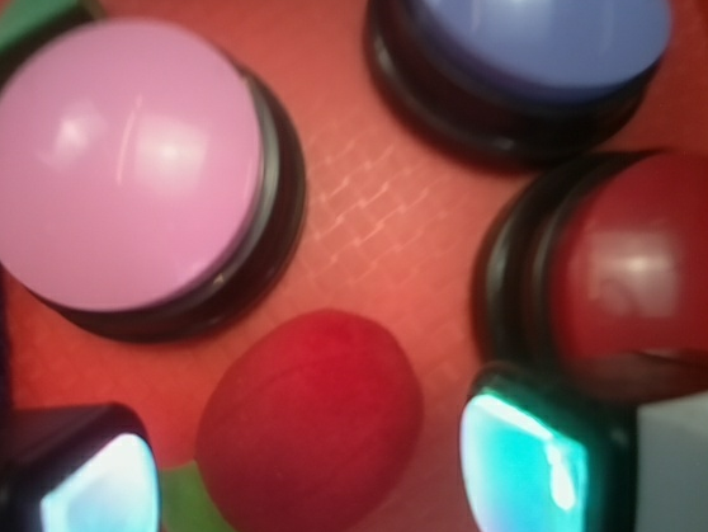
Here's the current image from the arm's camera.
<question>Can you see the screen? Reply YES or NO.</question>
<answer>NO</answer>
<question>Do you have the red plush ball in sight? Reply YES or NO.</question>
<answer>YES</answer>
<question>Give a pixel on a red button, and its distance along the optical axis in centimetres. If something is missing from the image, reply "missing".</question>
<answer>646,268, 9.3 centimeters</answer>
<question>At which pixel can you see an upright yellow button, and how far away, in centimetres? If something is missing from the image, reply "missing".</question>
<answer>missing</answer>
